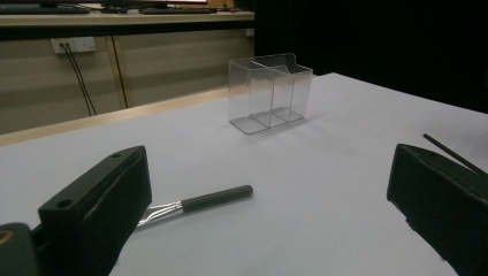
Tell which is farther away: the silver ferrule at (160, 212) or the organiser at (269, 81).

The farther one is the organiser.

